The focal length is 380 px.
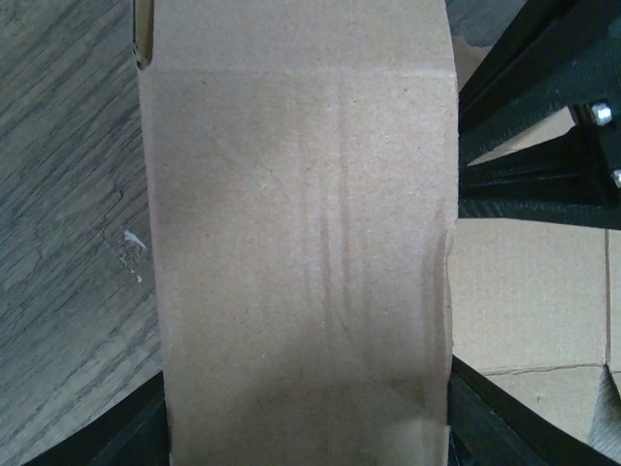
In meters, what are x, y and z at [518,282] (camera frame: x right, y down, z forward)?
(0.093, 0.021, 0.171)

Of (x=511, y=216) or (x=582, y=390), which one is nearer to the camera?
(x=511, y=216)

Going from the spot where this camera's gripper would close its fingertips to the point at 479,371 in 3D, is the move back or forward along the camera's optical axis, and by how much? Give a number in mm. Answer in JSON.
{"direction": "forward", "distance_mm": 78}

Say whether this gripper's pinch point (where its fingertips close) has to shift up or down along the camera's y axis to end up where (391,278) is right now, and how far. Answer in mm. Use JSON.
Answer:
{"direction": "up", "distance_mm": 27}

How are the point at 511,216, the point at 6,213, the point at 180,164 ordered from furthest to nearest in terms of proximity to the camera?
1. the point at 6,213
2. the point at 511,216
3. the point at 180,164

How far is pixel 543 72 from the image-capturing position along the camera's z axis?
0.281ft

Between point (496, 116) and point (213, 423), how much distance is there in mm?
96

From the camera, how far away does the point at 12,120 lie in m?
0.164

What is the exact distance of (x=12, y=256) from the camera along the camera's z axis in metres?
0.166

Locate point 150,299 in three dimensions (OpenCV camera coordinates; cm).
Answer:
(-7.3, 2.8, 16.8)

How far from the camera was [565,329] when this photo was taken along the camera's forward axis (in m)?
0.173

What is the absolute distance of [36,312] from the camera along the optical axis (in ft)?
0.550

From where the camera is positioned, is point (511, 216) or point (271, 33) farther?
point (511, 216)

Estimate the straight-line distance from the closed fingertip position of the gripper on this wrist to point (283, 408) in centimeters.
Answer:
2.4

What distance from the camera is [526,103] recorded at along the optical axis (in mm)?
90

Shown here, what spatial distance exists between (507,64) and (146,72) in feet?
0.300

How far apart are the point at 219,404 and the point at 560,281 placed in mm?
165

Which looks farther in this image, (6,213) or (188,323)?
(6,213)

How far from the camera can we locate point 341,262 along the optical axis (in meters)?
0.072

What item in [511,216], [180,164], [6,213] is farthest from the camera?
[6,213]

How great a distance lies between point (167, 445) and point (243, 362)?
0.022 m

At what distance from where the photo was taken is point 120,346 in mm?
169

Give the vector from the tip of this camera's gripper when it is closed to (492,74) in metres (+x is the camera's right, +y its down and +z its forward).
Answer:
(0.050, -0.080, 0.011)

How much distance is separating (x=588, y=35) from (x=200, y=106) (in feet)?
0.261

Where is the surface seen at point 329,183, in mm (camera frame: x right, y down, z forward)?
(3, -10, 71)

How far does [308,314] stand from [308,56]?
0.156ft

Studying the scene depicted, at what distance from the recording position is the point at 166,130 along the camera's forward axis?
6.7cm
